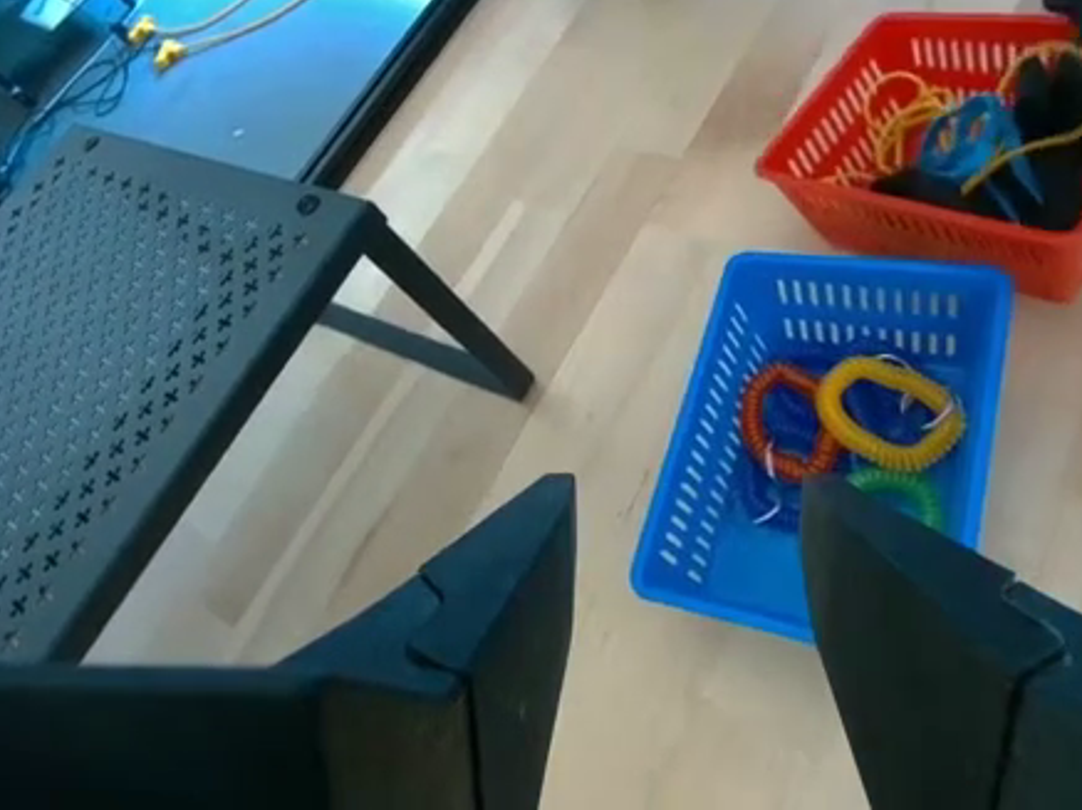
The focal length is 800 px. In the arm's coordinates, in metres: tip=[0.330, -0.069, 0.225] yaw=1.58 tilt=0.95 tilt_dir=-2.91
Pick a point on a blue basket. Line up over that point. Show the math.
Blue basket: at (820, 303)
Where the gripper would land: (824, 745)
Offset right in the image: about 0.025 m
Offset up in the image: about 0.171 m
Image right, in the arm's axes = (cos(yaw), sin(yaw)) = (cos(1.58), sin(1.58)) = (-0.009, 1.000)
Image up, in the arm's axes = (-sin(yaw), cos(yaw)) = (-1.000, -0.009)
Move = offset right * image right + offset up * image up = 0.025 * (-0.009, 1.000) + 0.171 * (-1.000, -0.009) = (-0.171, 0.023) m
Goal = tip + move = (0.330, -0.069) + (-0.171, 0.023) = (0.159, -0.046) m
Length of the move = sqrt((-0.171)^2 + 0.023^2) = 0.173 m
Already lined up (within 0.02 m)? 0.173 >= 0.02, so no
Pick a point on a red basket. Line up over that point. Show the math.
Red basket: at (959, 50)
Where the gripper would land: (824, 745)
Offset right in the image: about 0.107 m
Offset up in the image: about 0.290 m
Image right, in the arm's axes = (cos(yaw), sin(yaw)) = (cos(1.58), sin(1.58)) = (-0.009, 1.000)
Image up, in the arm's axes = (-sin(yaw), cos(yaw)) = (-1.000, -0.009)
Move = offset right * image right + offset up * image up = 0.107 * (-0.009, 1.000) + 0.290 * (-1.000, -0.009) = (-0.291, 0.104) m
Goal = tip + move = (0.330, -0.069) + (-0.291, 0.104) = (0.039, 0.035) m
Length of the move = sqrt((-0.291)^2 + 0.104^2) = 0.309 m
Already lined up (within 0.02 m)? 0.309 >= 0.02, so no
